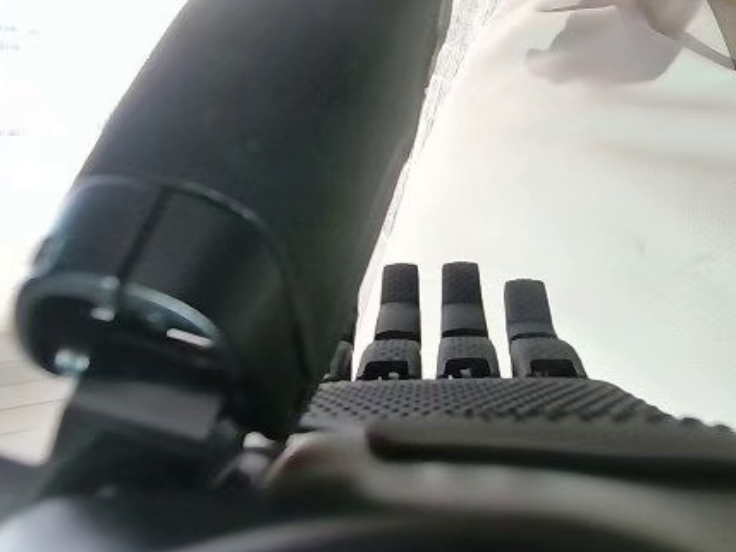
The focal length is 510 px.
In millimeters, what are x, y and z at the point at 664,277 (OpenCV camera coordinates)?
(229, 1, 398)

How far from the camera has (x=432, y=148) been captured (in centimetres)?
61.8

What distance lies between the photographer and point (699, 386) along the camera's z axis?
0.362m

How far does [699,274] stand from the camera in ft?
1.260

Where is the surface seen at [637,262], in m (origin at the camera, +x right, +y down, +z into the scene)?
(0.216, -0.012, 0.414)

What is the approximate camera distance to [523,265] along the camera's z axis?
1.586 ft

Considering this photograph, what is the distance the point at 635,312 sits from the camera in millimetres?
403

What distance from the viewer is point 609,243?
43.3 centimetres

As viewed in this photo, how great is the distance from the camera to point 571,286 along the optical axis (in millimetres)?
444

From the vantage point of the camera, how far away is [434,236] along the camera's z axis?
58.3 cm

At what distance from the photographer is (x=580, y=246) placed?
448 millimetres
